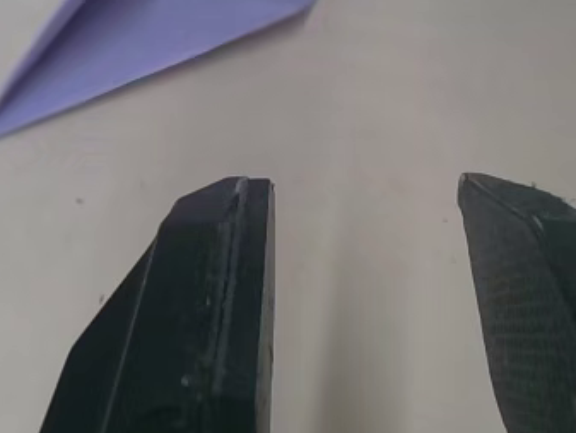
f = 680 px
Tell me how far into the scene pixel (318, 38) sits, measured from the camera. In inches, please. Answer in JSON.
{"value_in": 8.0}

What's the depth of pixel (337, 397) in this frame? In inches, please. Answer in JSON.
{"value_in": 6.2}

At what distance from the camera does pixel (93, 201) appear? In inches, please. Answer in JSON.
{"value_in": 7.1}

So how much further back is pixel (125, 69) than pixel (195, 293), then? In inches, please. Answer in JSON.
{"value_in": 5.1}

